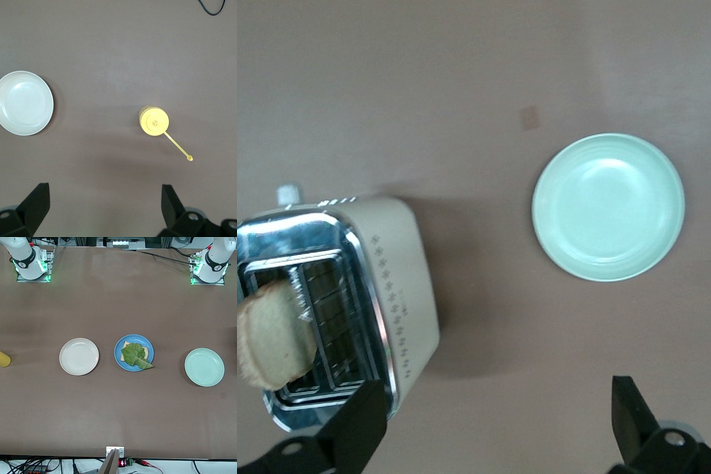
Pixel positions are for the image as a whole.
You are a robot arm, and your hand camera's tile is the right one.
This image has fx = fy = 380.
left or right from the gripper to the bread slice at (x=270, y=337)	left
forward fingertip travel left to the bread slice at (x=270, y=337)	20.6 centimetres
